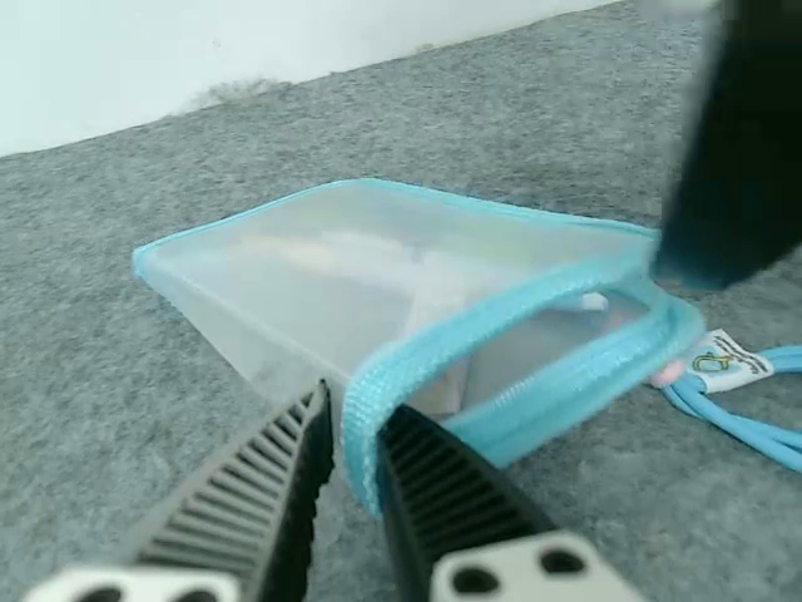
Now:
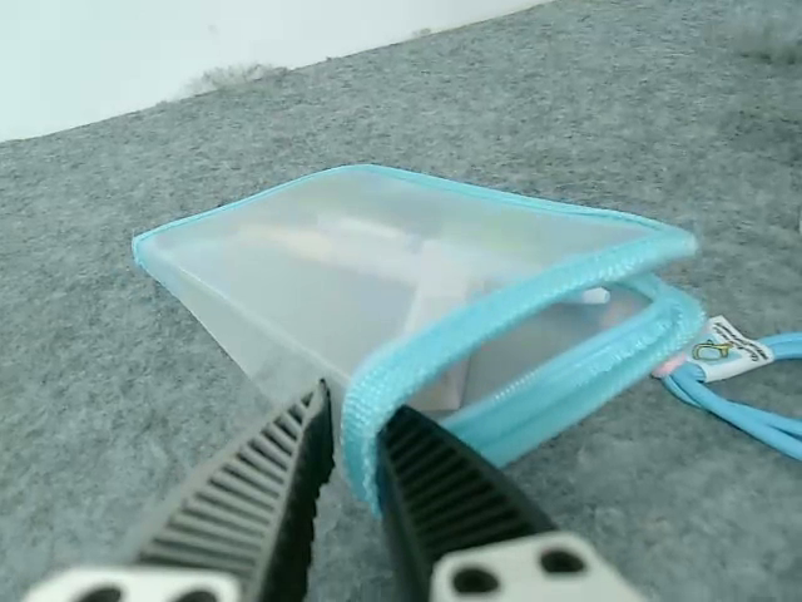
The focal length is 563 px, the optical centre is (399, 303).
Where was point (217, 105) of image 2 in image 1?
[221, 119]
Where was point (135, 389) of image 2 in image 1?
[139, 400]
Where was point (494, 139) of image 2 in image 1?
[495, 153]
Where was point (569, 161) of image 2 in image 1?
[570, 175]
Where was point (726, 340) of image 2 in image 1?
[726, 353]
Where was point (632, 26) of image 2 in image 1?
[632, 42]
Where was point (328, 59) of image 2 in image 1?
[332, 74]
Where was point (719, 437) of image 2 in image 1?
[721, 449]
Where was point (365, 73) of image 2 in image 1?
[368, 87]
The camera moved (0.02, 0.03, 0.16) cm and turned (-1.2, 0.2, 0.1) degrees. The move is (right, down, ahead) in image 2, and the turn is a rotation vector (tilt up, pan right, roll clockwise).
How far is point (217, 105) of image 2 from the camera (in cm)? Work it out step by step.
Same point in image 1: (221, 119)
Lens distortion: small
Corrected for the turn = (221, 119) rotated by (1.2, -0.2, -0.1) degrees = (217, 106)
Disparity in y = 106 - 105 = 1 px, too small to triangulate
Estimated depth ≈ 39.4 cm
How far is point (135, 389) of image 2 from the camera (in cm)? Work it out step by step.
Same point in image 1: (139, 400)
Lens distortion: small
Corrected for the turn = (139, 400) rotated by (1.2, -0.2, -0.1) degrees = (138, 389)
Disparity in x = 138 - 135 = 3 px, too small to triangulate
Estimated depth ≈ 23.5 cm
